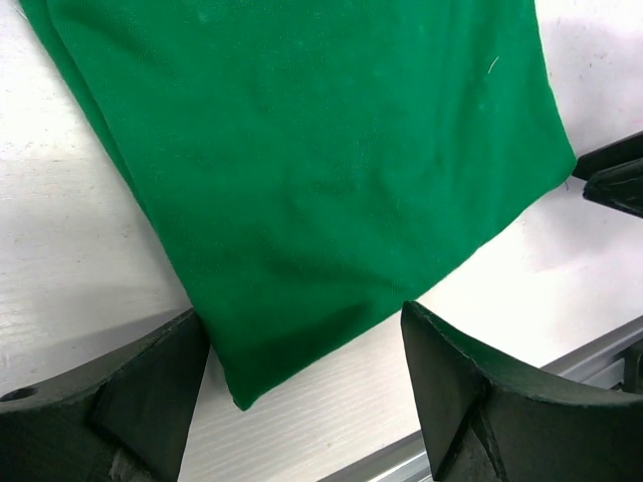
<question>how far ahead of the gripper tips is the green cloth located at x=317, y=155 along its axis
Answer in meters. No need to be exact. Digits only.</question>
<answer>0.05</answer>
